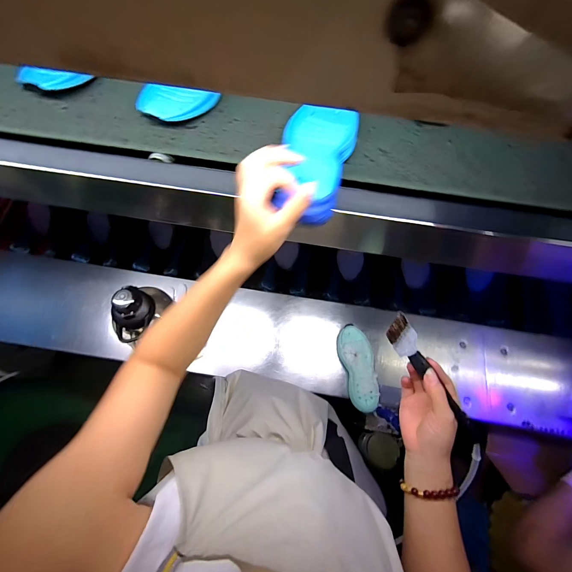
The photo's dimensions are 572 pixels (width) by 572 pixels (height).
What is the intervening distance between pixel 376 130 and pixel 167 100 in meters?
0.31

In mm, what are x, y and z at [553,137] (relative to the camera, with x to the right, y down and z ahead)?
(369, -205, 384)

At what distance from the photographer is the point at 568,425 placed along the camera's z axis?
0.69 metres

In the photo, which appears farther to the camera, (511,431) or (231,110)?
(511,431)

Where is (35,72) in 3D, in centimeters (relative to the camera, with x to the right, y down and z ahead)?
(-37.2, -31.6, 41.2)

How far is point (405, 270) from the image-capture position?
807 millimetres

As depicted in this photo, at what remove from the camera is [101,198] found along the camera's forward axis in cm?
80.5

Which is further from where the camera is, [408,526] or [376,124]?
[376,124]

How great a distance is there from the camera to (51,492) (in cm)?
18.6

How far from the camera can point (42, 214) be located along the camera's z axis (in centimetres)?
79.7

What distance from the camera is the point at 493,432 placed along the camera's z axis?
751mm

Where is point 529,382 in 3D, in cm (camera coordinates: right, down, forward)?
(62.0, 24.6, 70.6)

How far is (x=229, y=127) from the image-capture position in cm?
41.3

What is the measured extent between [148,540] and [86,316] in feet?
2.21

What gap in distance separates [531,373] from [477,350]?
149 mm

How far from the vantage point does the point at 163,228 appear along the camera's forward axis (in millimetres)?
795

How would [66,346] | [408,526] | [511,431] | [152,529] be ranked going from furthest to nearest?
[511,431] > [66,346] > [408,526] > [152,529]

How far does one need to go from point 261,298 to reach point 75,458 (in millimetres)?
561

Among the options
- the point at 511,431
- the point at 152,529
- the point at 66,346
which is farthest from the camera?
the point at 511,431

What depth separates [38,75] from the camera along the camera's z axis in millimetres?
407

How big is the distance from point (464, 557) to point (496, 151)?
0.52 m

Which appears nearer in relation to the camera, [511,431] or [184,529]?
[184,529]

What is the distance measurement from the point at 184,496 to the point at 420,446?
27.6 centimetres
